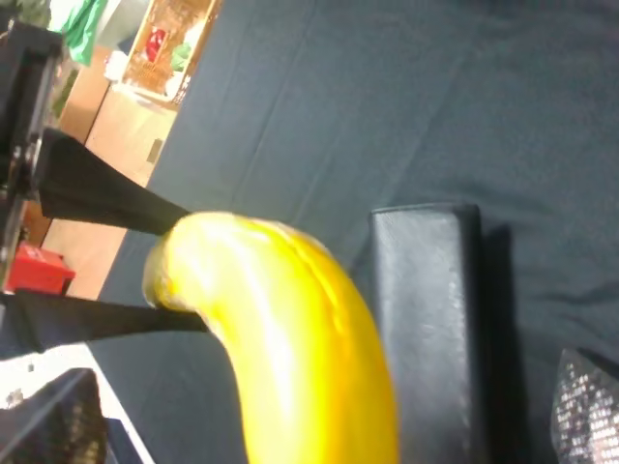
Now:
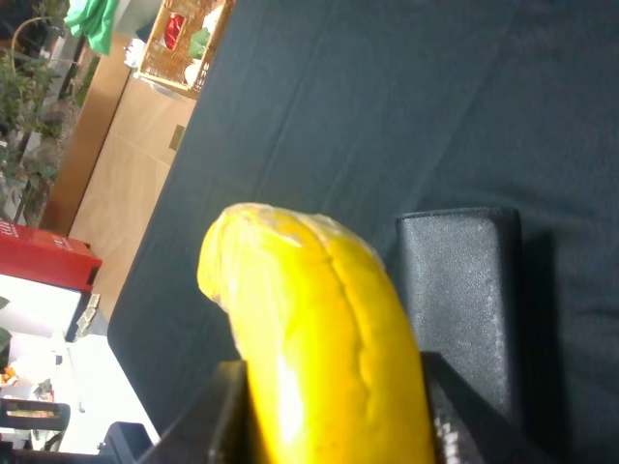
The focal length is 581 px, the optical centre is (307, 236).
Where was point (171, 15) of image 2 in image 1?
[153, 30]
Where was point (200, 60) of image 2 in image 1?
[182, 72]
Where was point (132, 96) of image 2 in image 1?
[110, 108]
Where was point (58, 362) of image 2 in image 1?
[30, 370]
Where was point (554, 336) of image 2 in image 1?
[510, 320]
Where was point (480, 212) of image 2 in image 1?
[444, 206]
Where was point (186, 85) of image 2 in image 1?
[166, 97]
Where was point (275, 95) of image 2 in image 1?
[255, 103]
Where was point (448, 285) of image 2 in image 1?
[415, 273]
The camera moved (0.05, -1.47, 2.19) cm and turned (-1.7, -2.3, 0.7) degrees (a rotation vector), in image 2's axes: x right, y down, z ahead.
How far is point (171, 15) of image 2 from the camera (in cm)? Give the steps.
Match in image 1: (153, 30)
Lens distortion: small
Corrected for the turn = (153, 30) rotated by (1.7, 2.3, -0.7) degrees = (174, 14)
Disparity in x = 174 - 171 = 3 px, too small to triangulate
Estimated depth ≈ 151.1 cm
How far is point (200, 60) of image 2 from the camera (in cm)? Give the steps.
Match in image 1: (182, 72)
Lens distortion: small
Corrected for the turn = (182, 72) rotated by (1.7, 2.3, -0.7) degrees = (203, 56)
Disparity in y = 56 - 60 = -4 px, too small to triangulate
Estimated depth ≈ 133.3 cm
